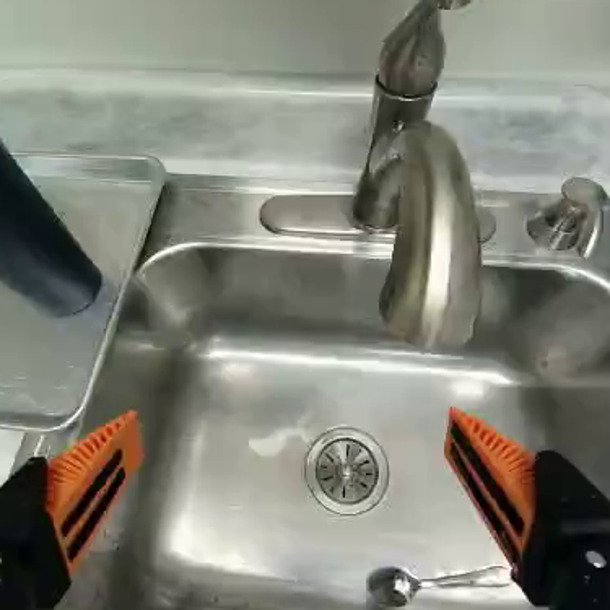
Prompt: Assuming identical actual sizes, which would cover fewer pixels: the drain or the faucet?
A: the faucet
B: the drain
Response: B

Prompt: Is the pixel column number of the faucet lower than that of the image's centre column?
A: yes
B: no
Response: B

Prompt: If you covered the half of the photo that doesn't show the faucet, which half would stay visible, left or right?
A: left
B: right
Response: B

